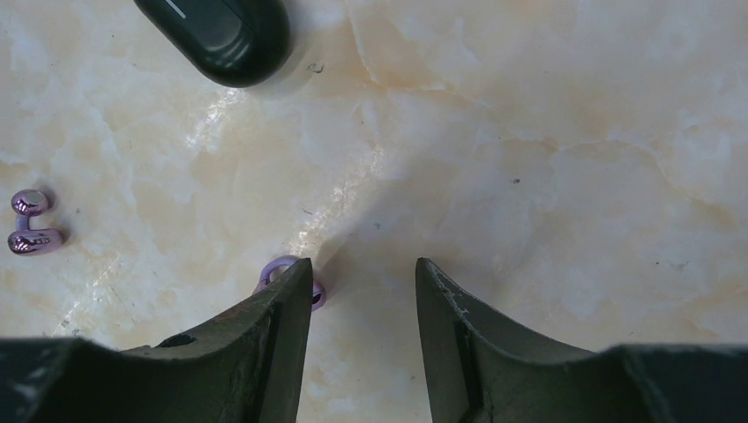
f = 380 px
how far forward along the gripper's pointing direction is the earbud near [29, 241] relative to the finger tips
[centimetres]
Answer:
Around 1.7 cm to go.
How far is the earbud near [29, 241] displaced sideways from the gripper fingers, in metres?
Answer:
About 0.147 m to the left, I think.
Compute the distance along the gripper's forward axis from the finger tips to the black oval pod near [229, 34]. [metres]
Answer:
0.050 m along the approach axis.
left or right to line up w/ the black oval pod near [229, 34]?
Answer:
I'm going with left.
